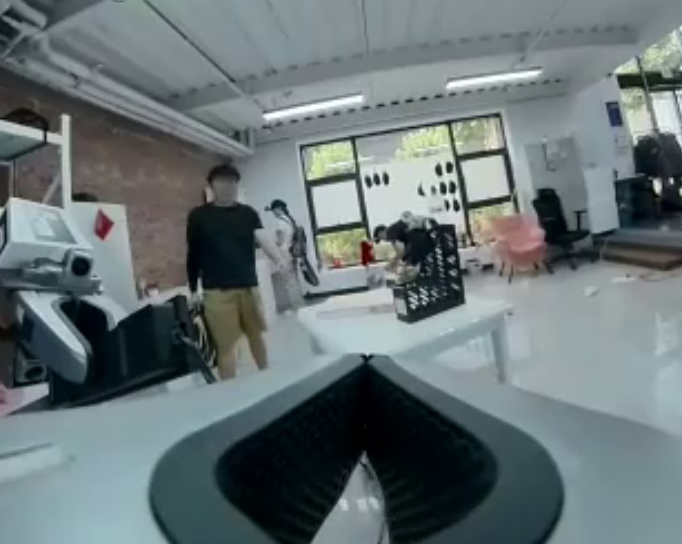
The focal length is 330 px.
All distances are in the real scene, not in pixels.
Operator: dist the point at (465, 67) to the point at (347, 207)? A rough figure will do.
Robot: approx. 2.4 meters
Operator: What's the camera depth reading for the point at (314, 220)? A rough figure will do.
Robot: approx. 4.6 meters
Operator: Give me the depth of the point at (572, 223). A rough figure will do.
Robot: approx. 4.2 meters
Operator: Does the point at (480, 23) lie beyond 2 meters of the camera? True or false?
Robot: true
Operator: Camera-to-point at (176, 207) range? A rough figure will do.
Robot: approx. 3.8 meters
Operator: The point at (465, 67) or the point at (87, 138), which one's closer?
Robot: the point at (87, 138)
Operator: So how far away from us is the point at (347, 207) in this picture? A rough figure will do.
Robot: approx. 4.6 meters
